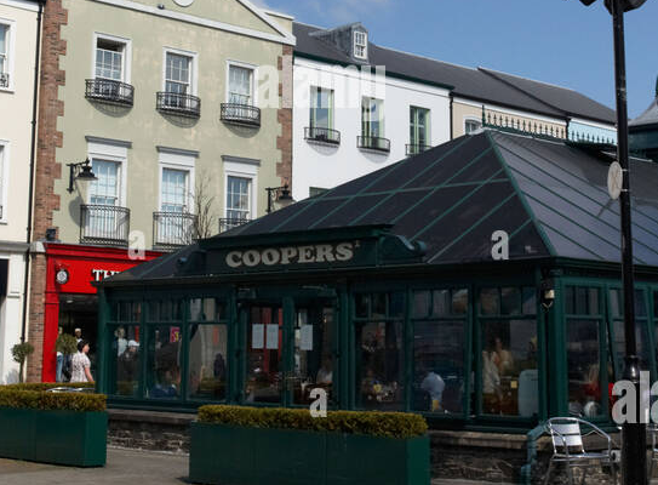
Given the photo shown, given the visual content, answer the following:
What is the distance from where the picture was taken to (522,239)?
16.7 m

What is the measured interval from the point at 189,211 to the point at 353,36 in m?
10.4

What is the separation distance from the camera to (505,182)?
734 inches

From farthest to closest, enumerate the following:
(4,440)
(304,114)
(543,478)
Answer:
(304,114) > (4,440) > (543,478)

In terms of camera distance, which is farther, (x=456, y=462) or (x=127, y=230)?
(x=127, y=230)

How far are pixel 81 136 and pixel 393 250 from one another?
18333 mm

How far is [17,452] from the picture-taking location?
18.9 m

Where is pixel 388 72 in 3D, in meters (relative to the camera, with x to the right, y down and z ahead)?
(2.15, -6.16, 42.22)

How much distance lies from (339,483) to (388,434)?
106cm

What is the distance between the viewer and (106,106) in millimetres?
34268

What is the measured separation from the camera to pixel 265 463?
1535 cm

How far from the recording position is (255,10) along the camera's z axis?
3863cm

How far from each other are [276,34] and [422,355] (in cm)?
2360

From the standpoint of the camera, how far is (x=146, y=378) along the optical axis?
21.9 meters

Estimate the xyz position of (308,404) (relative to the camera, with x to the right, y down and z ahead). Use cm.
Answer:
(-33, 256, 1907)

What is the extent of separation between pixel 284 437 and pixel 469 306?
3458 mm

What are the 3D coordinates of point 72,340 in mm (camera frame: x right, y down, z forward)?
(-6836, 2571, 31597)

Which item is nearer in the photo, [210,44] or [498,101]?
[210,44]

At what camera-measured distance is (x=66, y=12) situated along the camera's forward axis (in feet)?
110

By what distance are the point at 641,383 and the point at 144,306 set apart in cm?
1164

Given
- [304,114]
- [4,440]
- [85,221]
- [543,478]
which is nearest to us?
[543,478]

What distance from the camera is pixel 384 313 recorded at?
59.1ft

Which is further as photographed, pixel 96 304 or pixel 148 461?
pixel 96 304
